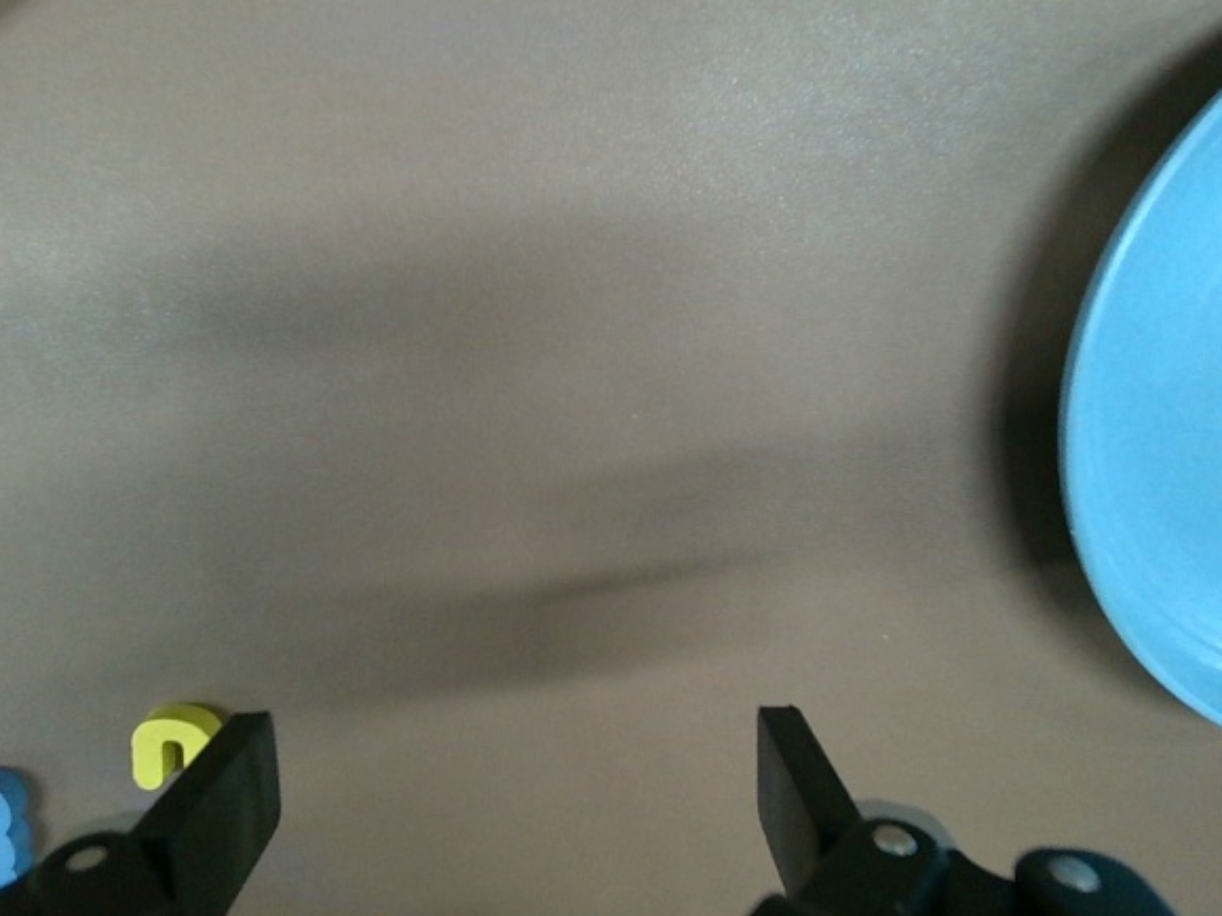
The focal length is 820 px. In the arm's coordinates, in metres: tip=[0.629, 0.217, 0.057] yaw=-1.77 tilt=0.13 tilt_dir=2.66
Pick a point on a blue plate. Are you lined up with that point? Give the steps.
Blue plate: at (1151, 410)
Where the gripper would land: (538, 589)
Error right in the image ≈ 0.155 m
Error up in the image ≈ 0.049 m
Image right, in the arm's axes = (cos(yaw), sin(yaw)) = (cos(-1.77), sin(-1.77)) = (-0.198, -0.980)
Image up, in the arm's axes = (-sin(yaw), cos(yaw)) = (0.980, -0.198)
Move = error right * image right + error up * image up = 0.155 * (-0.198, -0.980) + 0.049 * (0.980, -0.198) = (0.017, -0.162) m
Target = tip + move = (0.629, 0.217) + (0.017, -0.162) = (0.646, 0.055) m
Distance to move = sqrt(0.017^2 + (-0.162)^2) = 0.163 m
Lined up (within 0.02 m)? 0.163 >= 0.02, so no
